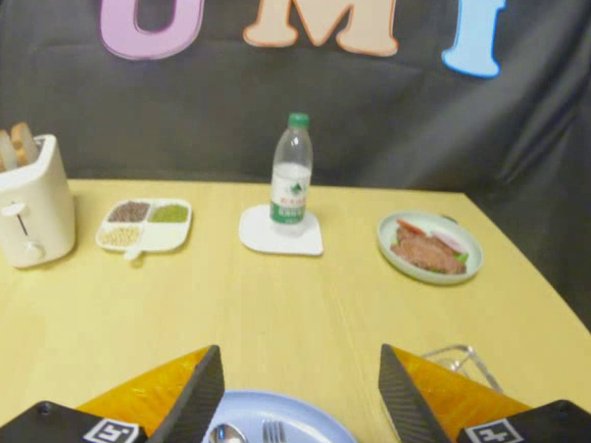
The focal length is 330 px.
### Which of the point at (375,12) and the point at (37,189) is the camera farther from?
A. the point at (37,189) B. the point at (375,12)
B. the point at (375,12)

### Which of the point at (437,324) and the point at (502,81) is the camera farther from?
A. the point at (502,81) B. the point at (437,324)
A. the point at (502,81)

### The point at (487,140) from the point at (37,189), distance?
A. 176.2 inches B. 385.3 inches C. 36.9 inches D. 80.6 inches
C. 36.9 inches

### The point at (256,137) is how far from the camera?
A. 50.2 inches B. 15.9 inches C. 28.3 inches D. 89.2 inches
C. 28.3 inches

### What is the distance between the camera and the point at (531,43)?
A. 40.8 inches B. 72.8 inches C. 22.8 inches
C. 22.8 inches

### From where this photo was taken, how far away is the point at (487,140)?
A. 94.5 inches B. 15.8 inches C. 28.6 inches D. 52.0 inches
C. 28.6 inches

